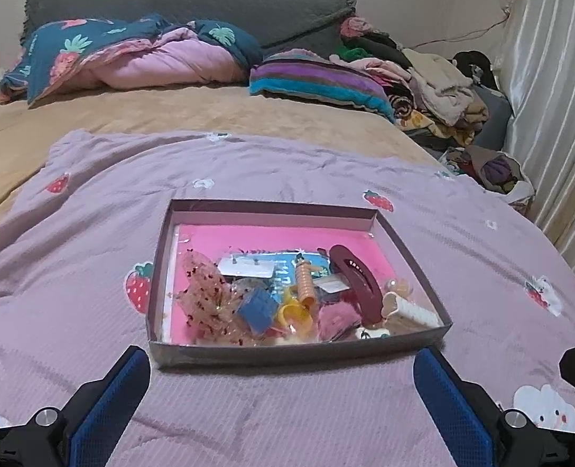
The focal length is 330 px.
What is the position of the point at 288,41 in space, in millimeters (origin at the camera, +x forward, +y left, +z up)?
(1821, -12, 1225)

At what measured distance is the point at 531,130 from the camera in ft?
4.917

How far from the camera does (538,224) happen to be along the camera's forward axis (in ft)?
4.610

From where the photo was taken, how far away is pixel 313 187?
580 millimetres

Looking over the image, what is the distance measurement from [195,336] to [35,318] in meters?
0.178

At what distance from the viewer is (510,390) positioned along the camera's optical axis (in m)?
0.283

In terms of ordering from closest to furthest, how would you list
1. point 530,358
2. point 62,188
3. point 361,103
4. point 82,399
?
point 82,399 < point 530,358 < point 62,188 < point 361,103

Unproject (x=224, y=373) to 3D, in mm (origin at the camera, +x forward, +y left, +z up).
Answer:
(262, 55, -121)

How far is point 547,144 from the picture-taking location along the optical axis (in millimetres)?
1381

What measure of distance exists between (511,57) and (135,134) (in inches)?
85.22

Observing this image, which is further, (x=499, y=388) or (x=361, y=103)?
(x=361, y=103)

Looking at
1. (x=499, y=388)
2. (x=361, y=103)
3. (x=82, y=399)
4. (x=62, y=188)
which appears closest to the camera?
(x=82, y=399)

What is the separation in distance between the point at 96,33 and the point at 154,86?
351 mm

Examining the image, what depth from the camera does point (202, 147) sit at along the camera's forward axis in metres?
0.631

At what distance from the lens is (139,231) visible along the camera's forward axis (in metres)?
0.391

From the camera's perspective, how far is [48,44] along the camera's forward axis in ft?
2.799

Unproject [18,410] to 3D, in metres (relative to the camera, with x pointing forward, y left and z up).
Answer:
(0.173, 0.230, -0.144)

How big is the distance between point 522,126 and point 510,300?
69.40 inches

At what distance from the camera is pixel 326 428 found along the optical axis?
0.234 m

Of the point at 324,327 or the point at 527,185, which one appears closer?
the point at 324,327

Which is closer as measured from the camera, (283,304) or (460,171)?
(283,304)

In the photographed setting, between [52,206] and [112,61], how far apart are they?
905 mm

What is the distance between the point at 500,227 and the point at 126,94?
4.154 ft
